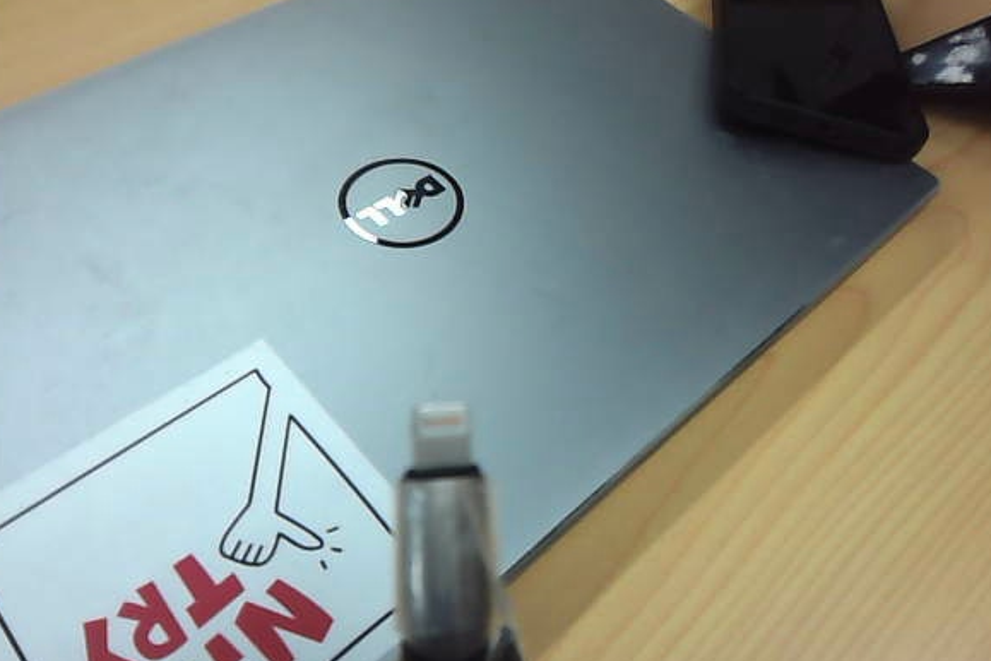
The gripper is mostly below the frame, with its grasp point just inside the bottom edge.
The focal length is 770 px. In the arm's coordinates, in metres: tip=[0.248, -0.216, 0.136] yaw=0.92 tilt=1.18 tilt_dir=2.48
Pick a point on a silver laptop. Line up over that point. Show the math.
Silver laptop: at (449, 175)
Where the gripper would land: (462, 656)
Error right in the image ≈ -0.021 m
Error up in the image ≈ 0.179 m
Image right, in the arm's axes = (cos(yaw), sin(yaw)) = (cos(0.92), sin(0.92)) = (0.606, 0.796)
Image up, in the arm's axes = (-sin(yaw), cos(yaw)) = (-0.796, 0.606)
Move = error right × image right + error up × image up = -0.021 × (0.606, 0.796) + 0.179 × (-0.796, 0.606) = (-0.155, 0.092) m
Target = tip + move = (0.248, -0.216) + (-0.155, 0.092) = (0.093, -0.124) m
Length of the move = √((-0.155)² + 0.092²) = 0.180 m
Lined up before the move (within 0.02 m)? 0.180 ≥ 0.02, so no
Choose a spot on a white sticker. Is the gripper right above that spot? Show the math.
White sticker: at (187, 577)
Where the gripper would land: (462, 656)
Error right in the image ≈ -0.069 m
Error up in the image ≈ 0.040 m
Image right, in the arm's axes = (cos(yaw), sin(yaw)) = (cos(0.92), sin(0.92)) = (0.606, 0.796)
Image up, in the arm's axes = (-sin(yaw), cos(yaw)) = (-0.796, 0.606)
Move = error right × image right + error up × image up = -0.069 × (0.606, 0.796) + 0.040 × (-0.796, 0.606) = (-0.074, -0.031) m
Target = tip + move = (0.248, -0.216) + (-0.074, -0.031) = (0.174, -0.247) m
Length of the move = √((-0.074)² + (-0.031)²) = 0.080 m
Lined up (within 0.02 m)? 0.080 ≥ 0.02, so no
